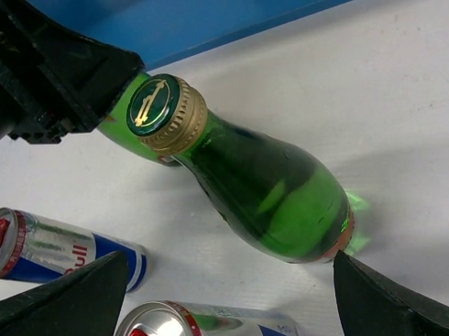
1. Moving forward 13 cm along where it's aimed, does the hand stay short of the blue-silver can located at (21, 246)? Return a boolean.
False
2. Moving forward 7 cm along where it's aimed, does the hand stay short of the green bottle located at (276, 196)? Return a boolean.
False
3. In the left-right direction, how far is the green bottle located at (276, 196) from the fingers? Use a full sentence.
The lateral move that lines the hand up with the green bottle located at (276, 196) is 2.1 cm to the right.
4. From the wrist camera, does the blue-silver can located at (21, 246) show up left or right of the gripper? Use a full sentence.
Horizontally, the blue-silver can located at (21, 246) is offset from the gripper to the left.
